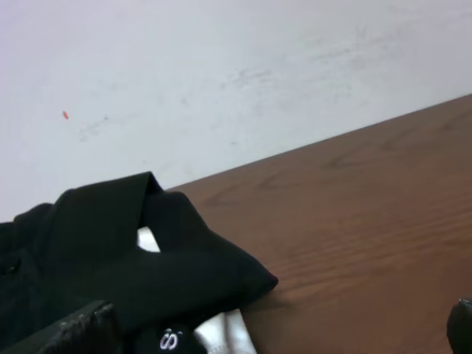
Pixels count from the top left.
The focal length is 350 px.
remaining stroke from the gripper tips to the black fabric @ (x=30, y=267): 10 centimetres
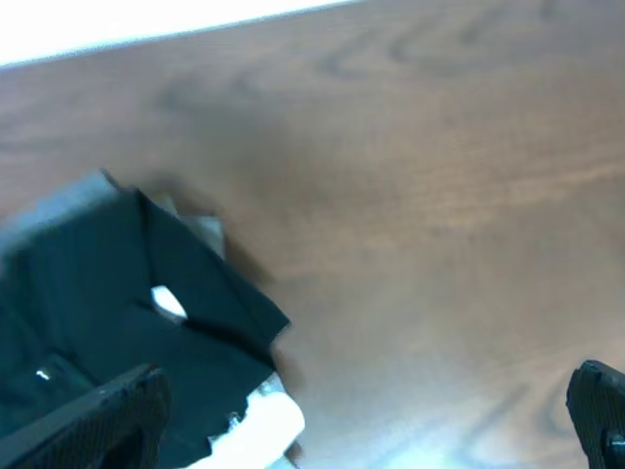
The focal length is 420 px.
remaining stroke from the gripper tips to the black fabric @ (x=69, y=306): 16 centimetres
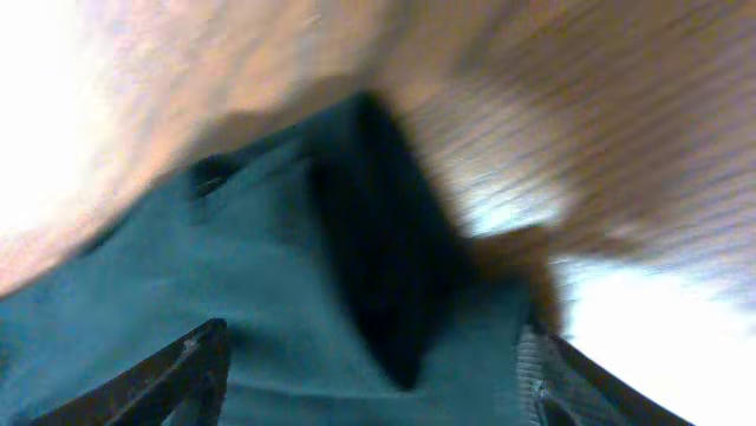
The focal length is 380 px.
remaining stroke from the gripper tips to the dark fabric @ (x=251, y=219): 5 centimetres
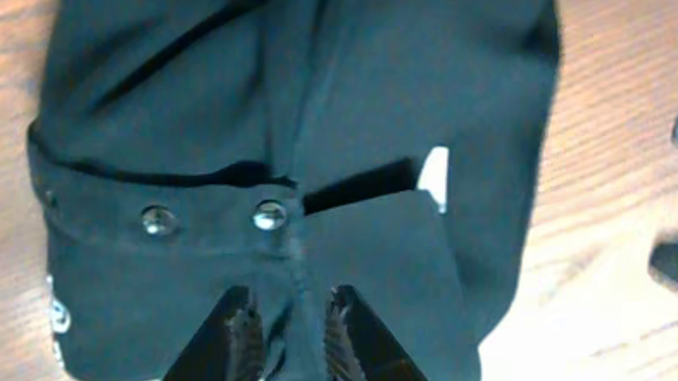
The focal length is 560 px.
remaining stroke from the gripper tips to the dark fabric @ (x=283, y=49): 11 centimetres
